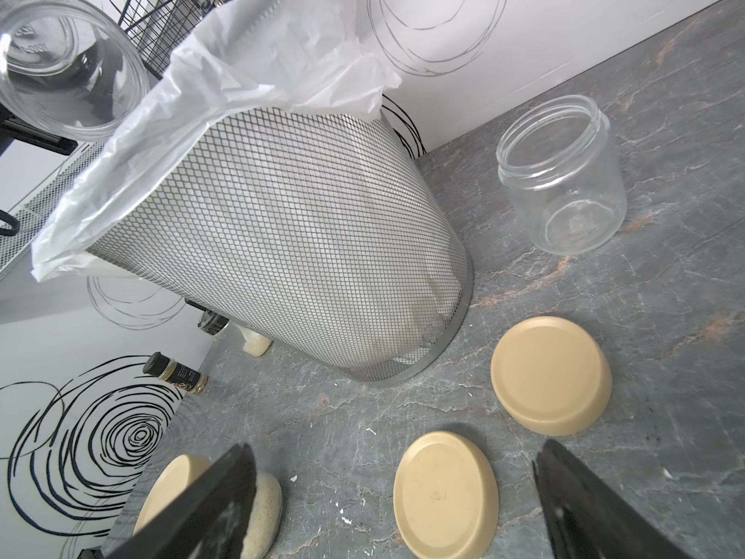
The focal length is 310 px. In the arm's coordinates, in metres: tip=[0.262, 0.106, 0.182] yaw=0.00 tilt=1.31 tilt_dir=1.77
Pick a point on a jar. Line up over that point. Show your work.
Jar: pixel (565, 185)
Going straight down, the gripper lands at: (565, 537)
Gap right in the image ≈ 0.090 m
Gap up in the image ≈ 0.179 m
Image right, in the arm's axes = (cos(yaw), sin(yaw)) = (cos(0.00), sin(0.00)) = (1.000, 0.000)
Image up, in the arm's axes = (-sin(yaw), cos(yaw)) = (0.000, 1.000)
Move = gap right · image right + gap up · image up = 0.090 · (1.000, 0.000) + 0.179 · (0.000, 1.000) = (0.090, 0.179) m
Goal = tip + move = (0.262, 0.106) + (0.090, 0.179) = (0.352, 0.285) m
Length of the move = √(0.090² + 0.179²) = 0.200 m
Lined up to begin with (within 0.02 m)? 0.200 ≥ 0.02, so no
